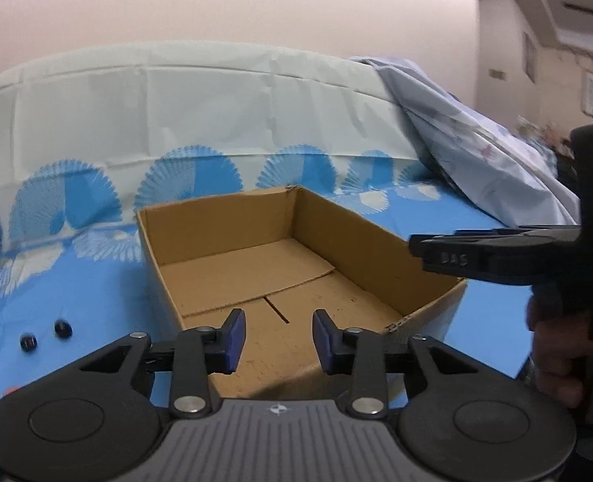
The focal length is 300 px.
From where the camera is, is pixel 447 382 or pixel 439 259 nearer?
pixel 447 382

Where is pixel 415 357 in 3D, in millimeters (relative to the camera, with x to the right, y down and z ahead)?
(37, 36, 84)

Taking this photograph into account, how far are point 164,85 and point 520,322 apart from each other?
0.85 m

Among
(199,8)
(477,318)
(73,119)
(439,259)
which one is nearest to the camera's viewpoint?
(439,259)

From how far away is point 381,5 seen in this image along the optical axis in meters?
0.98

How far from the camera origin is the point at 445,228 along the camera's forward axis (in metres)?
0.75

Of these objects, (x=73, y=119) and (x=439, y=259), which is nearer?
(x=439, y=259)

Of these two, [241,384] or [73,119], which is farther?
[73,119]

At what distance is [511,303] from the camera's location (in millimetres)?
457

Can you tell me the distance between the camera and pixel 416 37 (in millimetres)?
1155

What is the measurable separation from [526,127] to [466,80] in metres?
1.50

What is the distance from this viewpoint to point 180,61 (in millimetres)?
567

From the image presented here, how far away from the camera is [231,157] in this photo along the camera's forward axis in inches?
27.42

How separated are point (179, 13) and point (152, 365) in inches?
35.62

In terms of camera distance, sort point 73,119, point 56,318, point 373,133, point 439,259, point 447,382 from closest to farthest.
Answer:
point 447,382 → point 439,259 → point 56,318 → point 73,119 → point 373,133

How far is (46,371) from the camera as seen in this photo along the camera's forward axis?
0.25m

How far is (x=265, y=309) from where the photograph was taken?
391mm

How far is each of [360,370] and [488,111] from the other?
325.6 cm

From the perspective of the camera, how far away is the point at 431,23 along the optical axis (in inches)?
46.64

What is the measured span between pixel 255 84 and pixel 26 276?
68.0 cm

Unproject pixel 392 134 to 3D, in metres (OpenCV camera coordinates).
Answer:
(0.341, -0.376, 0.992)

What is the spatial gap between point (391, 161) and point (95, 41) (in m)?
1.01

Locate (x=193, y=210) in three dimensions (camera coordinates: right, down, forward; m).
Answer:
(-0.156, -0.047, 0.440)
